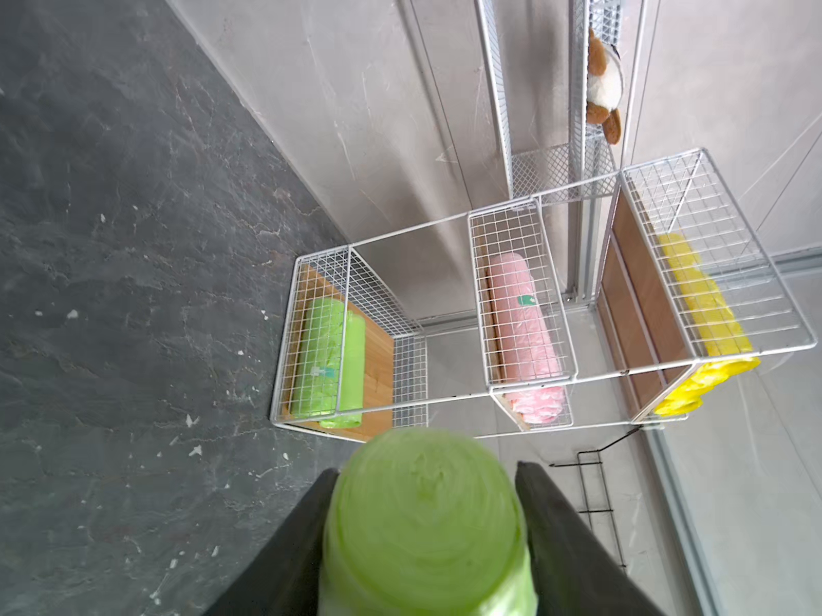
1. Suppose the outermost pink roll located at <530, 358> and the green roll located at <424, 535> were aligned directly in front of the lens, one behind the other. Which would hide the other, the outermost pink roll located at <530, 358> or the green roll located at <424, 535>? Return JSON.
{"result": "the green roll"}
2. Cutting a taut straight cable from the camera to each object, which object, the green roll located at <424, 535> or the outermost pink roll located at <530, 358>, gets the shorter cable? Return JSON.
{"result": "the green roll"}
